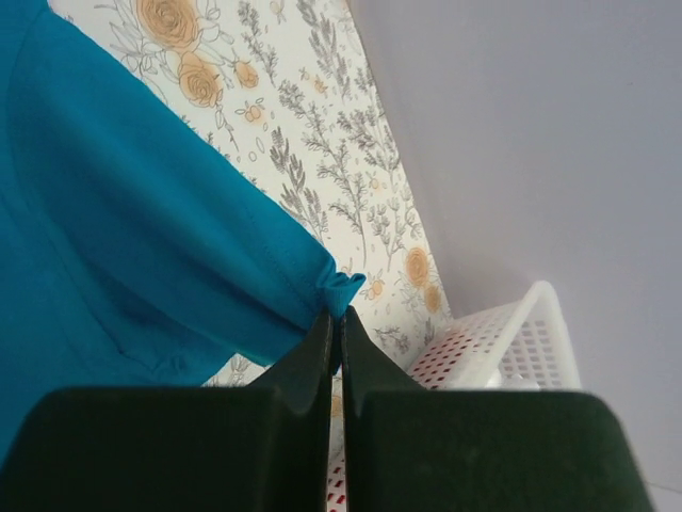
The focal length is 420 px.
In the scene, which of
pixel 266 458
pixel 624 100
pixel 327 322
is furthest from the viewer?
pixel 624 100

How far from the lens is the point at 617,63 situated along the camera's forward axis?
0.28 meters

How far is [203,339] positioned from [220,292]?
46mm

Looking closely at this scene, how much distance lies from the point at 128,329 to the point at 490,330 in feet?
0.87

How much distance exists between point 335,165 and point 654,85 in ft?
0.75

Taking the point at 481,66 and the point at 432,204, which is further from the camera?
the point at 432,204

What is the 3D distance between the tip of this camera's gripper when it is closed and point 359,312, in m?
0.21

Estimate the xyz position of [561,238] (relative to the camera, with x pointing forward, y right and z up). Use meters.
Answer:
(0.364, 0.192, 0.020)

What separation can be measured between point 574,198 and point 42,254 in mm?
368

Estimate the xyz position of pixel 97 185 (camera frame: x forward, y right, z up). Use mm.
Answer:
(196, -115, 36)

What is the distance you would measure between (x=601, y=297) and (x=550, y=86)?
18.5 centimetres

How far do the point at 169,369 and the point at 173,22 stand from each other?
20.6 cm

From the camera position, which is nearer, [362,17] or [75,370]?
[75,370]

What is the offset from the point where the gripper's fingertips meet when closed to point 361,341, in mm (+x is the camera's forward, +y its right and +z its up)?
(-42, 7, -2)

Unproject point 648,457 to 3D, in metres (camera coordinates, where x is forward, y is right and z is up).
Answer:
(0.411, 0.305, -0.195)

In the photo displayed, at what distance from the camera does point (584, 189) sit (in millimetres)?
334

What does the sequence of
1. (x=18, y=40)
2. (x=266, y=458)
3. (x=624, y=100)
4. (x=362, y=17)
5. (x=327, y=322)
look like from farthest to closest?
(x=362, y=17) → (x=624, y=100) → (x=18, y=40) → (x=327, y=322) → (x=266, y=458)

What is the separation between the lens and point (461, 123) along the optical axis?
1.227ft

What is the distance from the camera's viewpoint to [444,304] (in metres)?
0.45

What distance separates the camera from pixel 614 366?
15.29 inches

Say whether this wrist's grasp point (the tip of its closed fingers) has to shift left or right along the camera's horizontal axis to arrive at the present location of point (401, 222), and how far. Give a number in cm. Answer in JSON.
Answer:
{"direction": "right", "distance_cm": 5.9}

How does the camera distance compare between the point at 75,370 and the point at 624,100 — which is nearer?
the point at 75,370

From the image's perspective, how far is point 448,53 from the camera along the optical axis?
1.165 feet

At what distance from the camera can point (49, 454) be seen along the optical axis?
0.03 metres

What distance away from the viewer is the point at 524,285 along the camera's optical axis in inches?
16.05

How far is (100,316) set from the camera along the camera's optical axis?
0.21 meters

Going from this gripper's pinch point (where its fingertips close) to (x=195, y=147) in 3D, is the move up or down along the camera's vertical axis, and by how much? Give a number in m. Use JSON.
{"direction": "up", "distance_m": 0.074}
